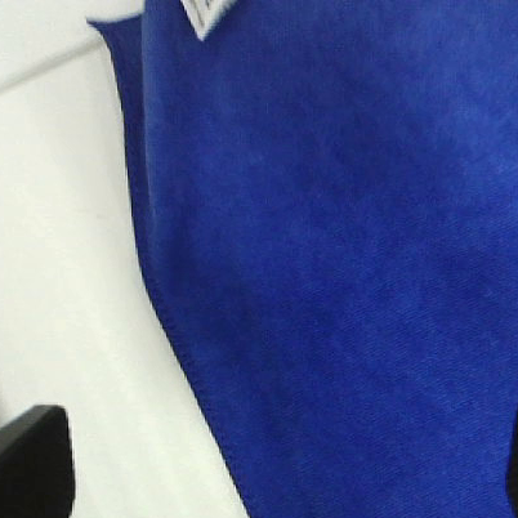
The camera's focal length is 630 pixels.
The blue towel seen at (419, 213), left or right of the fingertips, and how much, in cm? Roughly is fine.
right by 6 cm
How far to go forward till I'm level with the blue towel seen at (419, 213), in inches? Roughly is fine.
6 in
